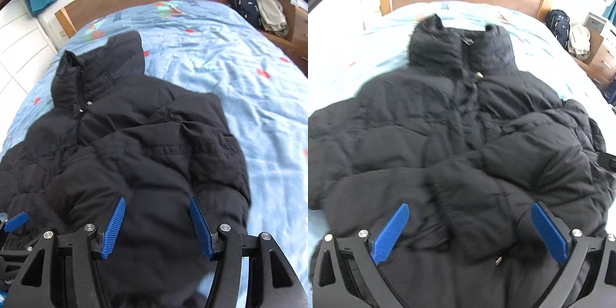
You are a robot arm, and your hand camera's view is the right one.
1. I'd like to know the distance between the point at column 381, row 111 and the coat at column 429, row 132.
0.094 meters
2. Between the coat at column 429, row 132 and the point at column 484, row 166, which is nearer the lens?
The point at column 484, row 166
3. How far is the point at column 446, row 202 from where the picture was taken?
0.149 meters
4. Compute the depth of the point at column 374, row 57 in camera coordinates.
0.353 meters
5. The point at column 390, row 170 or the point at column 446, row 261, farther from camera?
The point at column 390, row 170
6. Where along the depth axis is the point at column 483, row 123, counting from the camera?
0.215 meters
7. Tell me how far it is between the point at column 446, row 261 and the point at column 484, row 166.
0.116 meters
8. How far apart, point to point, are the point at column 483, row 123 and the point at column 390, row 170?
0.146 meters
